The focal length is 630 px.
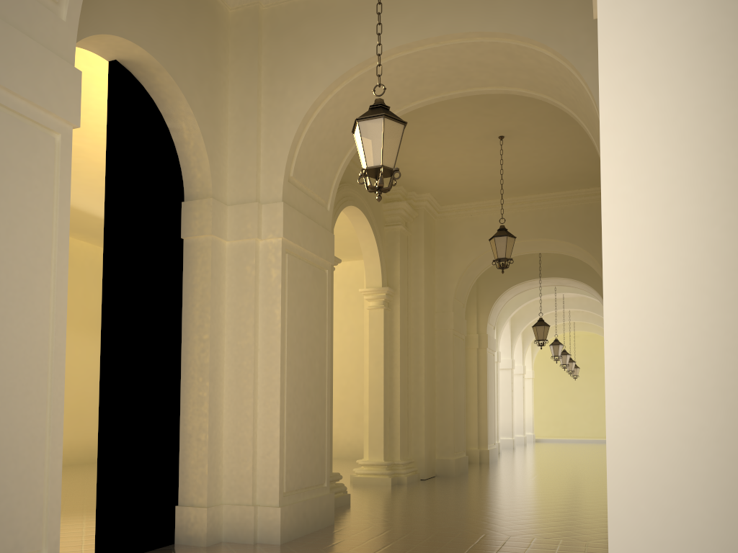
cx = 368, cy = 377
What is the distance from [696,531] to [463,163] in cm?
1209

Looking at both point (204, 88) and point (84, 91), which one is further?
point (84, 91)

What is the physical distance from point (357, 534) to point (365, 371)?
6.75 m

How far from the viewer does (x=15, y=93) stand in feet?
13.5

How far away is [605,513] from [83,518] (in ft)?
25.2

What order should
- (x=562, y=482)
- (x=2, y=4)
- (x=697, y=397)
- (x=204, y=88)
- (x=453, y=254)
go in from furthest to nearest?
1. (x=453, y=254)
2. (x=562, y=482)
3. (x=204, y=88)
4. (x=2, y=4)
5. (x=697, y=397)

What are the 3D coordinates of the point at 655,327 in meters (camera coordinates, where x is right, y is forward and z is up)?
(0.83, 1.82, 0.14)

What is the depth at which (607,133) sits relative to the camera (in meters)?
1.90

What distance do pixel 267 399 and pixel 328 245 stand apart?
2.47m

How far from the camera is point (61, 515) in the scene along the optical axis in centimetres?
922

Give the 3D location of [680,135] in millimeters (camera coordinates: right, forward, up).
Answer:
(903, 1828, 702)

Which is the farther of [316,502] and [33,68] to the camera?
[316,502]

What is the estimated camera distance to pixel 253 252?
7.48 meters

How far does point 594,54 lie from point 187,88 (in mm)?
4317

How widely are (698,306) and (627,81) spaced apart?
28.1 inches

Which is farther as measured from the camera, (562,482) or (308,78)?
(562,482)

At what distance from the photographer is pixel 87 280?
62.9 ft

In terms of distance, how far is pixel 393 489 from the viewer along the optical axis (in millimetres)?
12613

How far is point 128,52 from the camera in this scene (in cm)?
638

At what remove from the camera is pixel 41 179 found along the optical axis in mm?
4323

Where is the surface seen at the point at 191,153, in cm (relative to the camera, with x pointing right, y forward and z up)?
(-207, 736, 261)

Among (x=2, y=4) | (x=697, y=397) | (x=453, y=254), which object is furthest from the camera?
(x=453, y=254)

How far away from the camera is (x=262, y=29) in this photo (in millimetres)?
7732
